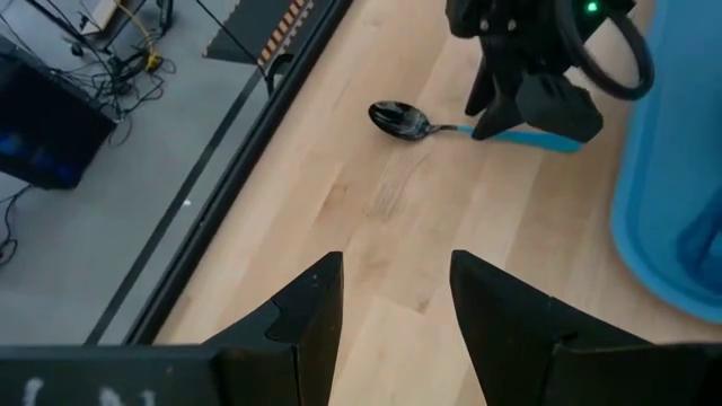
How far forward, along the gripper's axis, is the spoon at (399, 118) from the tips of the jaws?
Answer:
28.3cm
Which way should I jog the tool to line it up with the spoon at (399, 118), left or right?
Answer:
Right
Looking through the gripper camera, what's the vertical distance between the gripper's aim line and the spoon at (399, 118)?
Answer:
1.3cm up
